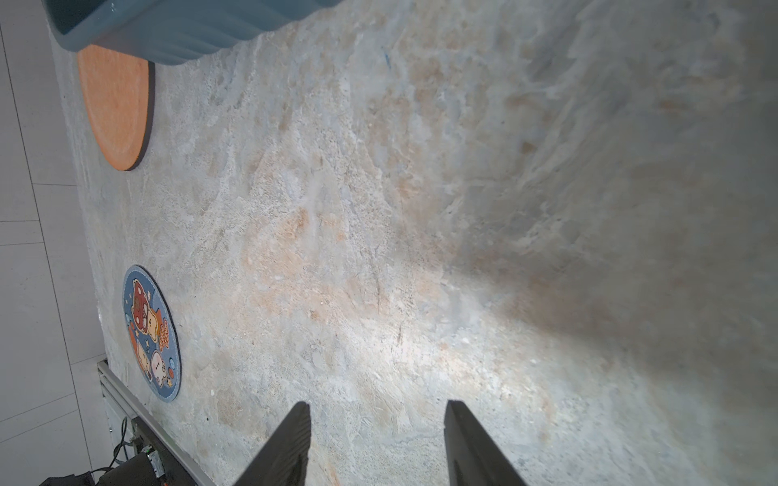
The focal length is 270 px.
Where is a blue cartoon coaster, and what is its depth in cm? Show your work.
Pixel: (147, 316)
Endpoints: (135, 265), (169, 401)
Size in pixels = sqrt((169 - 135)**2 + (401 - 265)**2) = 140 px
Real size ~ 18.3 cm
Distance = focal length * real size / size in pixels = 270 * 18.3 / 140 = 35.3 cm
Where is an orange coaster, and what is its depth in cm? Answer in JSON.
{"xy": [117, 76], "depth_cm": 30.1}
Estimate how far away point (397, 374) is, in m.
0.162
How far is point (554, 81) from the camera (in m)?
0.102
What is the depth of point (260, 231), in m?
0.214
